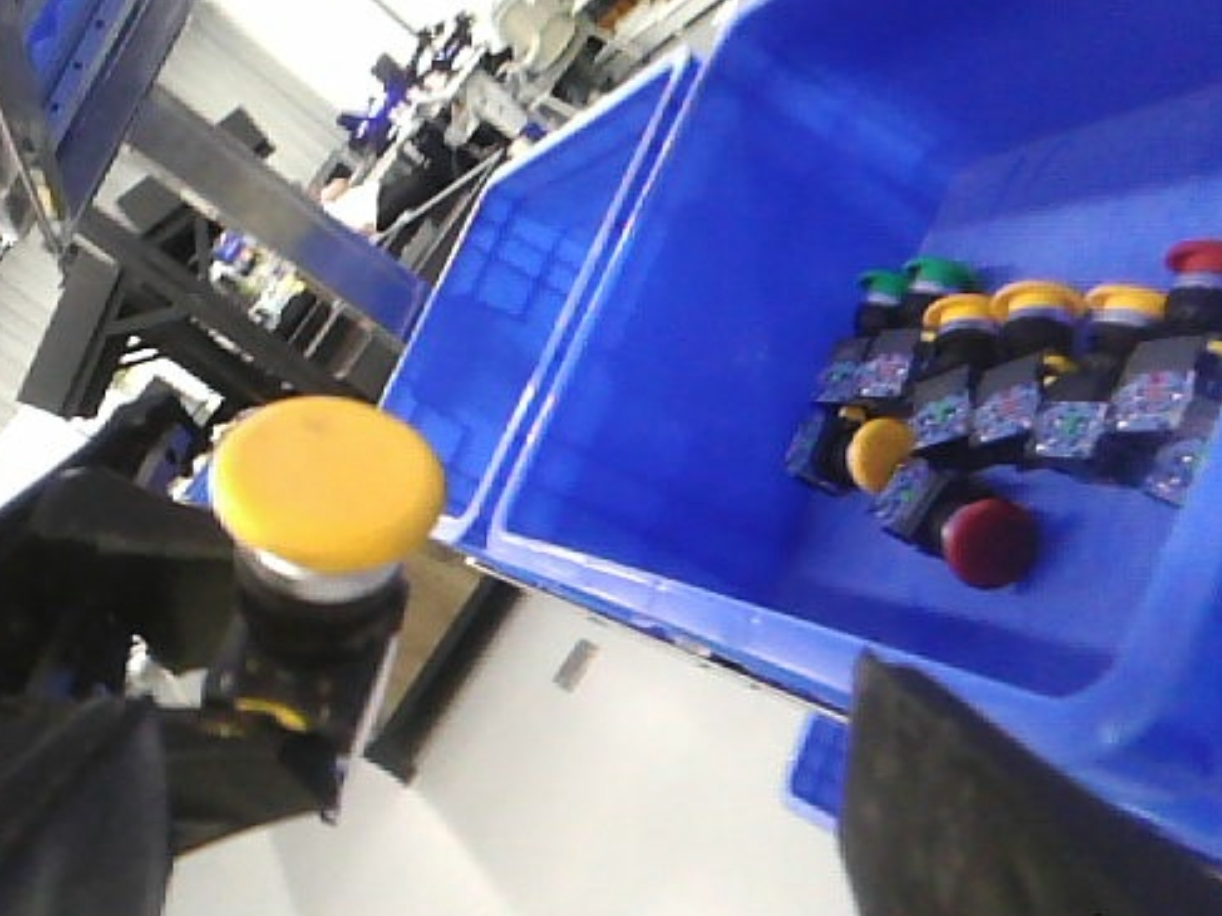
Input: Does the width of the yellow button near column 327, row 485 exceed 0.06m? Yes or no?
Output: No
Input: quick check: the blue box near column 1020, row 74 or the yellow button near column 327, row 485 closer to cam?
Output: yellow button
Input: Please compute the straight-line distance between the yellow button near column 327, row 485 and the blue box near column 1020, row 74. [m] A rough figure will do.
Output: 0.51
